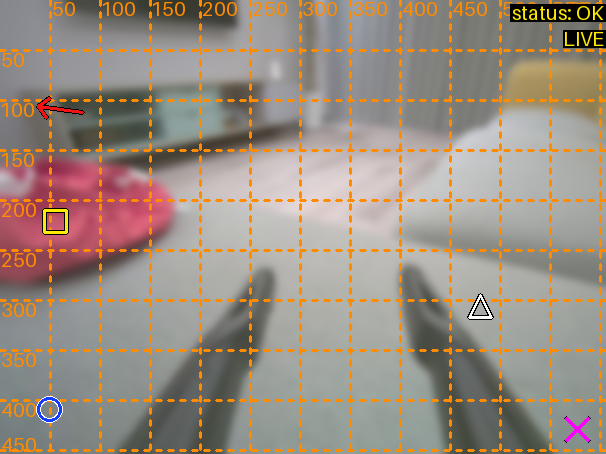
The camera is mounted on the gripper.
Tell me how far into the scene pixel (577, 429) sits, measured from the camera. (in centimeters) 14.6 cm
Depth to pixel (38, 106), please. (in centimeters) 168.7 cm
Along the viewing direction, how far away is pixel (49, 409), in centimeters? 19.4 cm
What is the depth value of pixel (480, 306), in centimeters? 24.7 cm
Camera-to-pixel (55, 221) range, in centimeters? 32.1 cm
